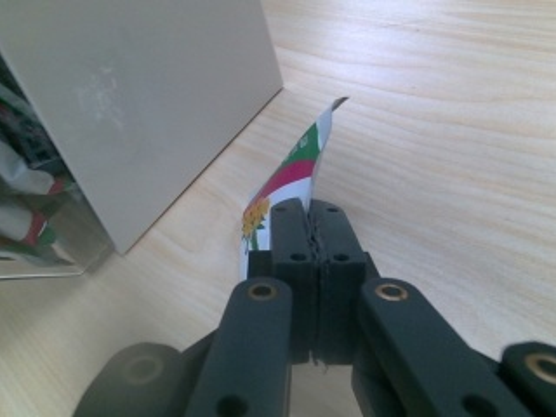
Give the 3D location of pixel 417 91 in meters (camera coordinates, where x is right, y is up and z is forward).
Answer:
(0.070, 0.059, 0.190)

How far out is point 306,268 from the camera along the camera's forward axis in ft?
0.26

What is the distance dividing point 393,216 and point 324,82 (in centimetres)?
9.5

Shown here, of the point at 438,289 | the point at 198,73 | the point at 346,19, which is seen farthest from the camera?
the point at 346,19

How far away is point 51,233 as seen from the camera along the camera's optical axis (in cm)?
15.4

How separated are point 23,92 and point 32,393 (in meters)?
0.12

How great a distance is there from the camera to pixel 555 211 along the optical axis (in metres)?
0.14

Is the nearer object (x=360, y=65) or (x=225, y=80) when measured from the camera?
(x=225, y=80)

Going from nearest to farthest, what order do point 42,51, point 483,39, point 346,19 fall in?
point 42,51 < point 483,39 < point 346,19

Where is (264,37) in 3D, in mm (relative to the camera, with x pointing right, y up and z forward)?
(-6, 85, 186)

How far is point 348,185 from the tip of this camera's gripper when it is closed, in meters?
0.06

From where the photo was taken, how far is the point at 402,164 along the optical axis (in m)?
0.17

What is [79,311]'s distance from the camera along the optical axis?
6.50 inches

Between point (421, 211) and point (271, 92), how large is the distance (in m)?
0.10

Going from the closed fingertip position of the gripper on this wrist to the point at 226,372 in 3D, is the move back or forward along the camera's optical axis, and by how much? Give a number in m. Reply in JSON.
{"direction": "back", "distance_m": 0.061}

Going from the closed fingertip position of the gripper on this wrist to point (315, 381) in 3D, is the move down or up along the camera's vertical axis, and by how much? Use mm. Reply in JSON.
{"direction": "down", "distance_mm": 52}

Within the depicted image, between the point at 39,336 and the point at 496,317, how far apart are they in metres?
0.18

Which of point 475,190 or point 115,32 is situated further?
point 475,190

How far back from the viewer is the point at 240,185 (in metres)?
0.18

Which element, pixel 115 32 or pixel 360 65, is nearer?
pixel 115 32

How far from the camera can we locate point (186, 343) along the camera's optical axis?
0.14m

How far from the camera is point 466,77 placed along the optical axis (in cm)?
18.7

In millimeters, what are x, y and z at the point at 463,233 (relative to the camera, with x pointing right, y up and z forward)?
(70, -10, 144)

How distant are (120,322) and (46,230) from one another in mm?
49

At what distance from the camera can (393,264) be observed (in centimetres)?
14.3

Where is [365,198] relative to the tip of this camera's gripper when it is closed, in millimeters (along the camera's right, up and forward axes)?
(31, 11, 50)

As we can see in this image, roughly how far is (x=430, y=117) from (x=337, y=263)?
128 millimetres
